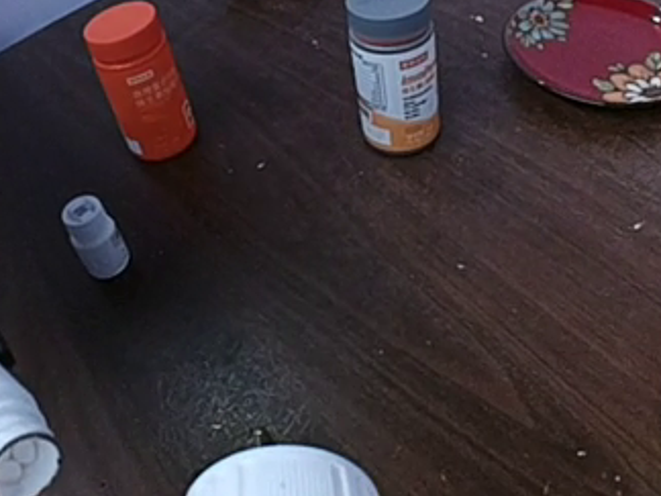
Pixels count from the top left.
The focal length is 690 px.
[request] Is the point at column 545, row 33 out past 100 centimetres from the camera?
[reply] no
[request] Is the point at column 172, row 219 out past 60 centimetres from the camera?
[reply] no
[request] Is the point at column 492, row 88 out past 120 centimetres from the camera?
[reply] no
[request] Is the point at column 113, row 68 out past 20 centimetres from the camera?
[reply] yes
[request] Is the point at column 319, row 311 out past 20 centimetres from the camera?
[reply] yes
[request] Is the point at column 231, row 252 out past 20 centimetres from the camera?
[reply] yes
